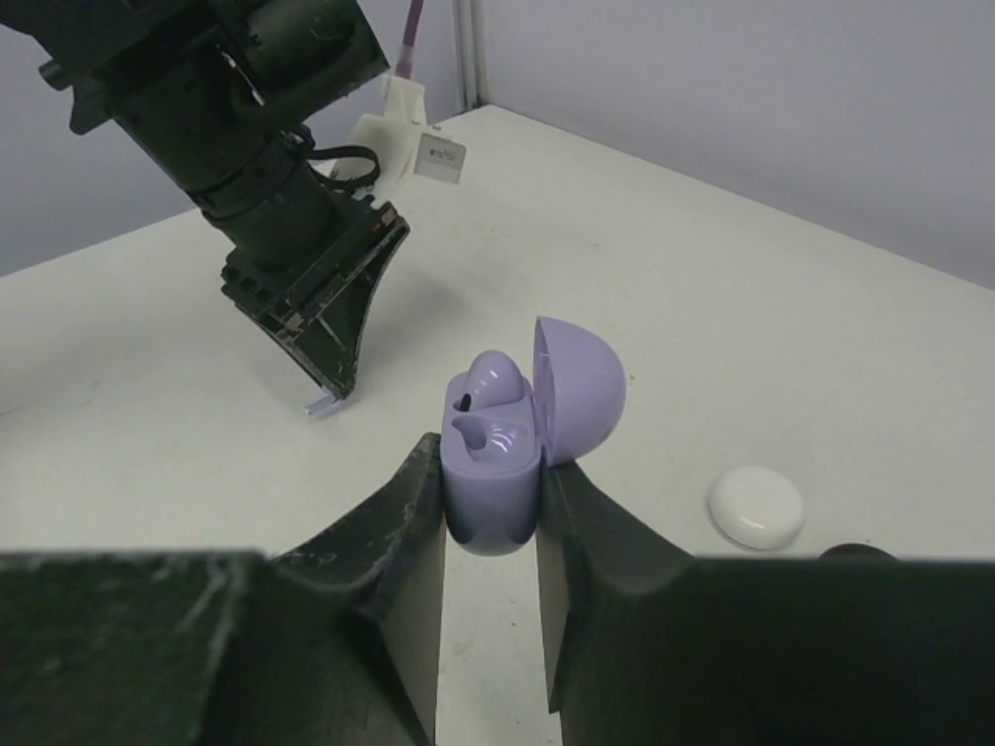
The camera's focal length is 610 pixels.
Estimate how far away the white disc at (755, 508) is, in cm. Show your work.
Real span ≈ 4.7 cm
Endpoints: (709, 508), (802, 508)
Span in the image = 802 − 709 = 93 px
Distance = focal length × real span ÷ span in the image = 610 × 4.7 ÷ 93 = 30.8 cm
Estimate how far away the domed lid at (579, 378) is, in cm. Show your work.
Real span ≈ 2.7 cm
Endpoints: (579, 327), (579, 457)
Span in the image = 457 − 327 = 130 px
Distance = focal length × real span ÷ span in the image = 610 × 2.7 ÷ 130 = 12.7 cm
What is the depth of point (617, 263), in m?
0.530
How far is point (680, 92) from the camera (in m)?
0.640
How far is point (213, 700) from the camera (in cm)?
3.2
